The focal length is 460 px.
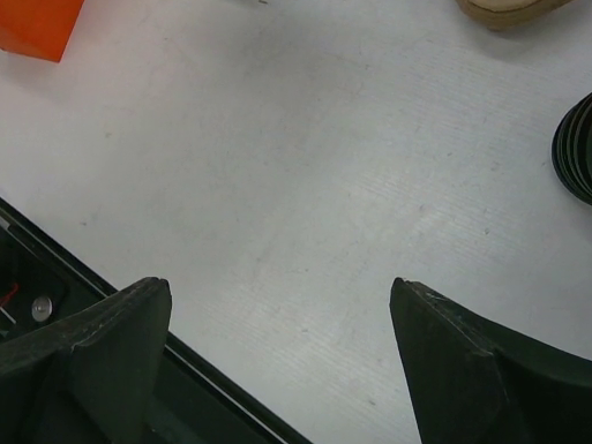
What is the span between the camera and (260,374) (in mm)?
409

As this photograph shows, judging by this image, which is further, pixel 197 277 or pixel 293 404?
pixel 197 277

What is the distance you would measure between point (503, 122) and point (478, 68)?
54 mm

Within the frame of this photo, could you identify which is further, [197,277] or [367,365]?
[197,277]

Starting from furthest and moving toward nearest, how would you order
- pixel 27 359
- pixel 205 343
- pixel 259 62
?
pixel 259 62 → pixel 205 343 → pixel 27 359

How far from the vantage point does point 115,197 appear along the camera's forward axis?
0.502m

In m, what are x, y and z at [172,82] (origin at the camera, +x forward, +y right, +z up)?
(0.503, -0.139, 0.157)

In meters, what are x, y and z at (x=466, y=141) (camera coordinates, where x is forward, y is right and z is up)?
(0.383, 0.143, 0.068)

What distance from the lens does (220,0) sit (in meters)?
0.499

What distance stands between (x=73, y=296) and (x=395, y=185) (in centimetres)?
36.6

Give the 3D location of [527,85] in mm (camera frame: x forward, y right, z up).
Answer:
(373, 190, 112)

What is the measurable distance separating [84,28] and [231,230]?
355 mm

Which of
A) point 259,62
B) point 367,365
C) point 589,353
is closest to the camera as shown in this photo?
point 589,353

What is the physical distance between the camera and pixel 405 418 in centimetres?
36.2

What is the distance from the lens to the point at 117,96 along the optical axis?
0.529m

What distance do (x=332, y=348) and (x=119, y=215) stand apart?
0.276m

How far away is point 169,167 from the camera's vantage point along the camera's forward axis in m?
0.484

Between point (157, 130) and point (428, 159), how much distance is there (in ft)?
0.959

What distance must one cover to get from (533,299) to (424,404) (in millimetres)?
273

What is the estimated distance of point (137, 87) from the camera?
51.9 cm

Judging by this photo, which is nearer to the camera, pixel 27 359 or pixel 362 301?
pixel 27 359

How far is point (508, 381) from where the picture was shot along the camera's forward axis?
7.4 centimetres

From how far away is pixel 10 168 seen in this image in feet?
1.873
